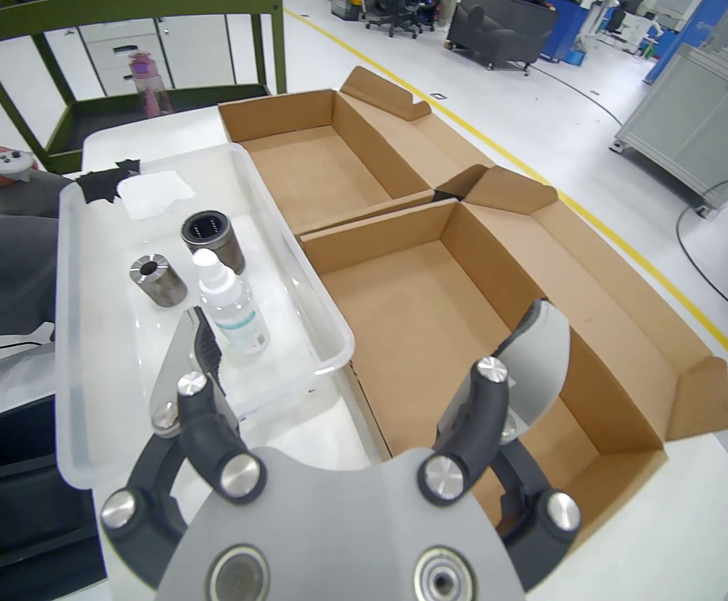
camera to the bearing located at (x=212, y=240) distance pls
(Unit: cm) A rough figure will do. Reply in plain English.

The estimated depth of the bearing located at (x=212, y=240) from the camera is 28 centimetres.

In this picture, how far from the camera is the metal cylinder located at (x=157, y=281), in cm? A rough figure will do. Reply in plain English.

The metal cylinder located at (x=157, y=281) is at a depth of 28 centimetres.

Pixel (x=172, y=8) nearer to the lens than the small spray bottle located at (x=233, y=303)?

No.

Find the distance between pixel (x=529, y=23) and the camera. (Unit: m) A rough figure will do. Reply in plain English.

Pixel (x=529, y=23) sits 2.51 metres from the camera.

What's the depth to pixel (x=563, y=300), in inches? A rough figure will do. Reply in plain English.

From the lens, pixel (x=563, y=300) is about 11 inches away.

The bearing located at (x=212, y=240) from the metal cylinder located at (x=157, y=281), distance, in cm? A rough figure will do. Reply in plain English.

The 3D distance between the bearing located at (x=212, y=240) and the metal cylinder located at (x=157, y=281) comes to 7 centimetres.

